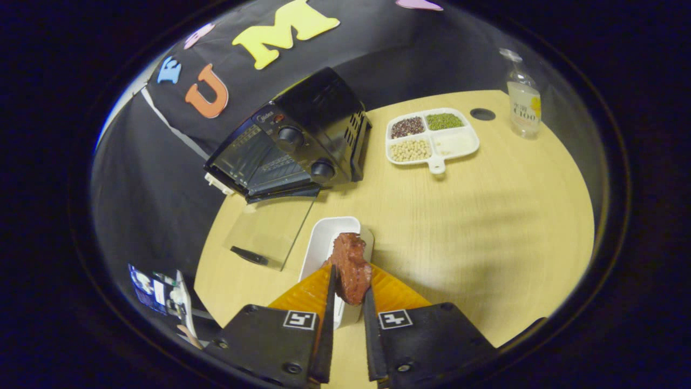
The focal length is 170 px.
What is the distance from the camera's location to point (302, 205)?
345mm

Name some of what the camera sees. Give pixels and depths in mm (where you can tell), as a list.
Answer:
- black toaster oven [302,140]: 205 mm
- clear bottle [523,100]
- white divided tray [432,138]: 264 mm
- white rectangular dish [324,243]: 225 mm
- round wooden table [486,227]: 151 mm

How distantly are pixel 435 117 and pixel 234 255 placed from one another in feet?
2.04

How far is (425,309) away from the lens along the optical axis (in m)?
0.06

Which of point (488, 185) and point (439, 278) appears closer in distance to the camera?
point (439, 278)

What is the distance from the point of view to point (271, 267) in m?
0.27

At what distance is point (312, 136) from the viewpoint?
0.670 feet

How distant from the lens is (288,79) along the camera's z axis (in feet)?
1.43

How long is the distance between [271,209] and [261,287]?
8.51 inches

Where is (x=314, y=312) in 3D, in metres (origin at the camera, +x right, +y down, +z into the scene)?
(-0.019, 0.070, 0.071)

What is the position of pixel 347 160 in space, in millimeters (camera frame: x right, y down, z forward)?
(-5, -67, 268)

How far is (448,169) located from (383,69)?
428 millimetres

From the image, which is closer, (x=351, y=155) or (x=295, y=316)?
(x=295, y=316)

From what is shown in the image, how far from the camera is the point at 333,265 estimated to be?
134 millimetres

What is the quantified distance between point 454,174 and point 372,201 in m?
0.14

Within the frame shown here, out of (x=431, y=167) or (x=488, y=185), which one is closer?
(x=488, y=185)

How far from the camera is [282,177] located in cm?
38.0

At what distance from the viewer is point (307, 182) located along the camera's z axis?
32.0cm
